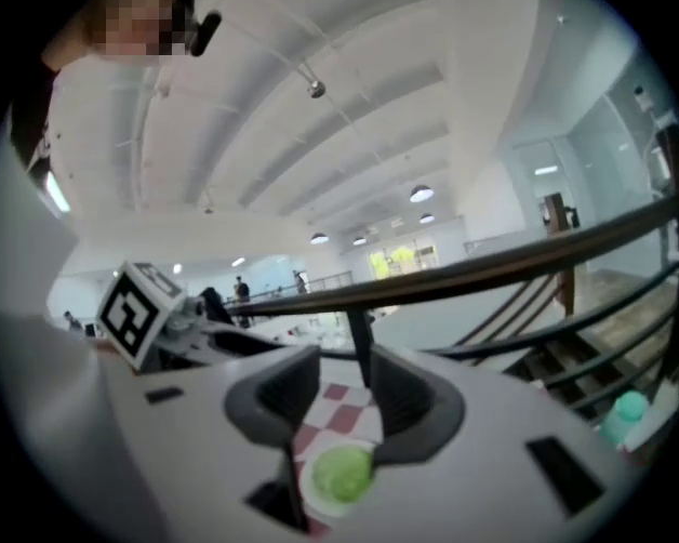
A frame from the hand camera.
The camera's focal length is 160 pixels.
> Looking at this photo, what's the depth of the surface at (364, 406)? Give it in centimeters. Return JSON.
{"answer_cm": 33.2}
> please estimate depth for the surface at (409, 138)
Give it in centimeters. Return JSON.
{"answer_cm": 308.6}
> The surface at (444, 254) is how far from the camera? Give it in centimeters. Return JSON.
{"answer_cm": 547.4}
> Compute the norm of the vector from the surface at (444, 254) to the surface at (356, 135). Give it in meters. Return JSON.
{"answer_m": 5.014}
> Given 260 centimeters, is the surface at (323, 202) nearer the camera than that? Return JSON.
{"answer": false}
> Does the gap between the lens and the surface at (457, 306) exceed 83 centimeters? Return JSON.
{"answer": true}
